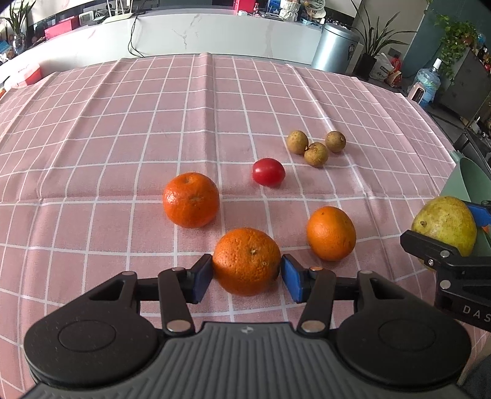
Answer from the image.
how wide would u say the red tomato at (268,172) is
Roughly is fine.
3 centimeters
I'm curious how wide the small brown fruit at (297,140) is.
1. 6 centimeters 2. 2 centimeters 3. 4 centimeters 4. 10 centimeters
2
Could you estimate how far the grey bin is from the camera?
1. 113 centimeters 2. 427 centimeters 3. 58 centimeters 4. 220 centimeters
1
